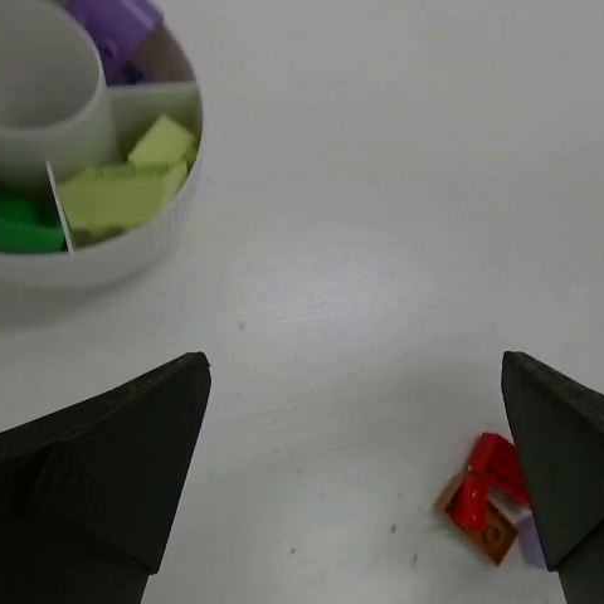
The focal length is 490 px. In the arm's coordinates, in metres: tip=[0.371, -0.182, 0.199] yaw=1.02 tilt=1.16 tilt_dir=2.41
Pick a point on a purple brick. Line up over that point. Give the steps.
Purple brick: at (117, 24)
Spot straight below the gripper: (252, 396)
Gap right in the image ~ -0.088 m
Gap up in the image ~ 0.164 m
Image right, in the arm's axes = (cos(yaw), sin(yaw)) = (cos(1.02), sin(1.02)) = (0.523, 0.852)
Image up, in the arm's axes = (-sin(yaw), cos(yaw)) = (-0.852, 0.523)
Move = gap right * image right + gap up * image up = -0.088 * (0.523, 0.852) + 0.164 * (-0.852, 0.523) = (-0.186, 0.011) m
Target = tip + move = (0.371, -0.182) + (-0.186, 0.011) = (0.185, -0.171) m
Length of the move = sqrt((-0.186)**2 + 0.011**2) = 0.186 m
Lined up before the move (within 0.02 m)? 0.186 >= 0.02, so no
